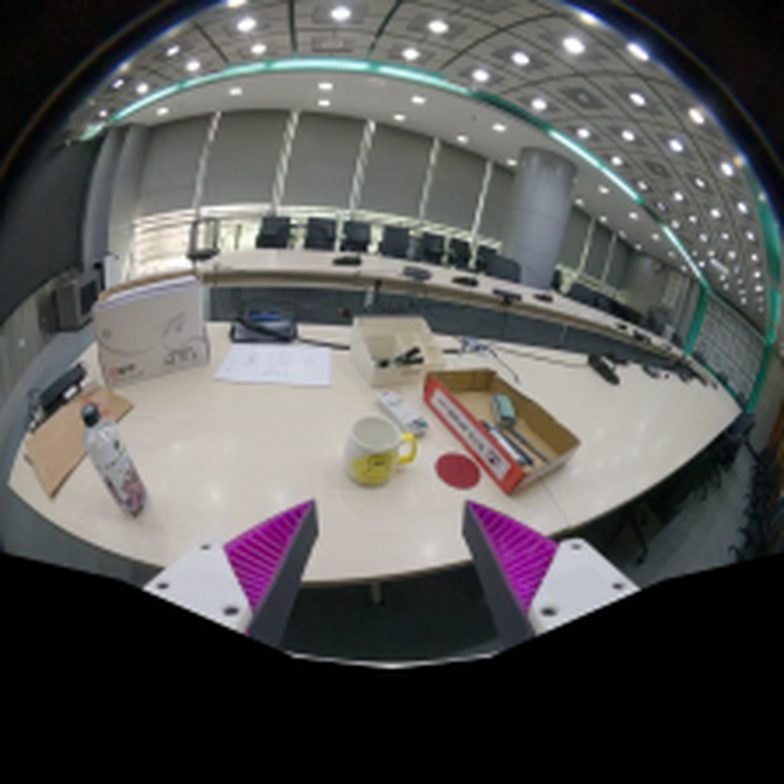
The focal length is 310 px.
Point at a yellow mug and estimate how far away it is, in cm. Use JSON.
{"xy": [379, 449], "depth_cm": 45.2}
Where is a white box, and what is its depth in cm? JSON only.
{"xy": [372, 341], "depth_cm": 79.5}
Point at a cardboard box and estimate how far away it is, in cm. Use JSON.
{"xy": [460, 414], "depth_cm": 62.8}
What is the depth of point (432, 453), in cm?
58.8
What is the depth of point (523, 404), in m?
0.733
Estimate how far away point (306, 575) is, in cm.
33.4
